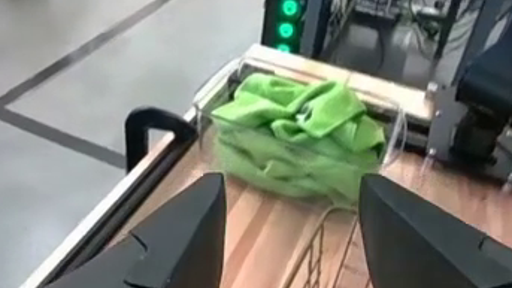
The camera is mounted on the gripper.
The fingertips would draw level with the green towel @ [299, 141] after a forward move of 16 inches.
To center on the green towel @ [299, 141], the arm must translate right.
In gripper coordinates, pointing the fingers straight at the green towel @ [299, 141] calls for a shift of 2 inches to the right and 6 inches down.
